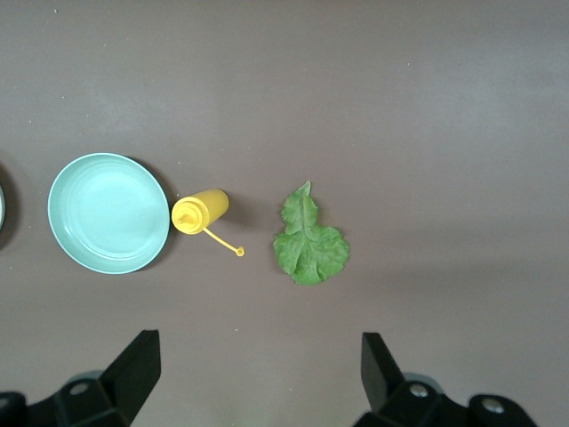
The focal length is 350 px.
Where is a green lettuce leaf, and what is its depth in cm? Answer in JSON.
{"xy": [313, 251], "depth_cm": 56.5}
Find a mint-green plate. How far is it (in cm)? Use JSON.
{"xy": [108, 205], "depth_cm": 56.5}
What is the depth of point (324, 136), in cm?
54.2
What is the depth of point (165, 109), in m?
0.542
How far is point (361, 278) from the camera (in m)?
0.580
